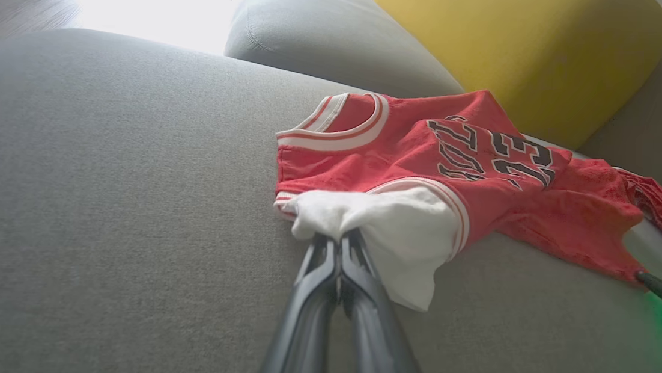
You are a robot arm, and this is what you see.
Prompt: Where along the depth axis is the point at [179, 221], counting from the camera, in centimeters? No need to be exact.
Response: 17 cm.

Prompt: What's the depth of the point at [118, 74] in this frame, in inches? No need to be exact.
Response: Roughly 10 in.

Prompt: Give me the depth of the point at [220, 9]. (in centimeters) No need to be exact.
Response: It's 159 cm away.

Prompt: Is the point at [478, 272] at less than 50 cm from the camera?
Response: yep

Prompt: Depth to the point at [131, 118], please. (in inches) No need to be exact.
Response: Looks like 8 in.

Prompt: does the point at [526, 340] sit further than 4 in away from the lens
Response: yep

